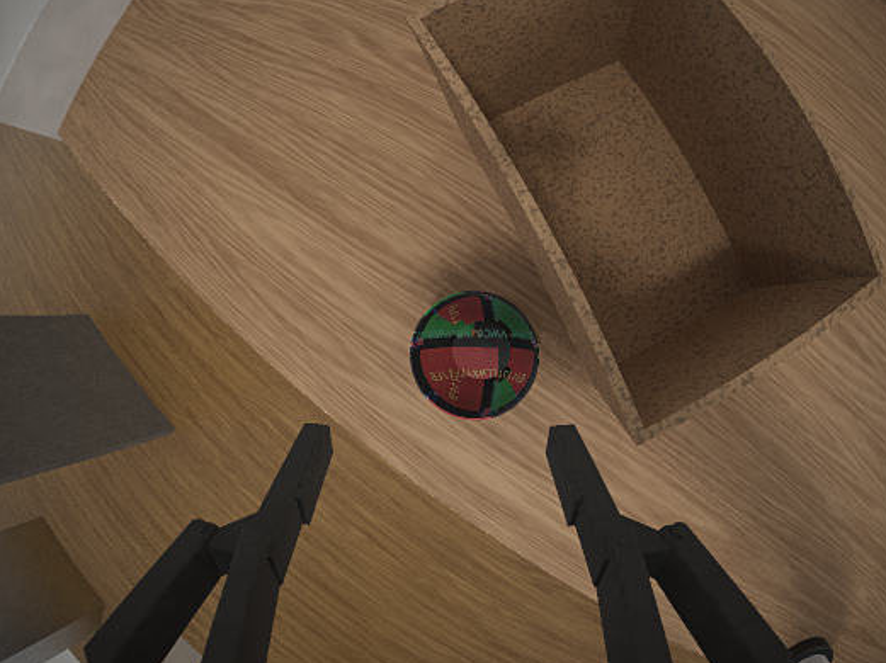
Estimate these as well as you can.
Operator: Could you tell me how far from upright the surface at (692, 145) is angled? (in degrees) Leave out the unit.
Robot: 0
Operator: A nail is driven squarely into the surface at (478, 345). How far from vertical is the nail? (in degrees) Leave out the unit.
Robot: 0
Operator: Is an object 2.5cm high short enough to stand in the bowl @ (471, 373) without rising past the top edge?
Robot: Yes
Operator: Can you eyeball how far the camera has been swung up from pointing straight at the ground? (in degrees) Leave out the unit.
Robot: 13
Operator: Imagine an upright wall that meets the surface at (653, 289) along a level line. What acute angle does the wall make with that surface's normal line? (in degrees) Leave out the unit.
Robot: 0
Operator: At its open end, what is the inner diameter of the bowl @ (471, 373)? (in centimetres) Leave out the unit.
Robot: 8.4
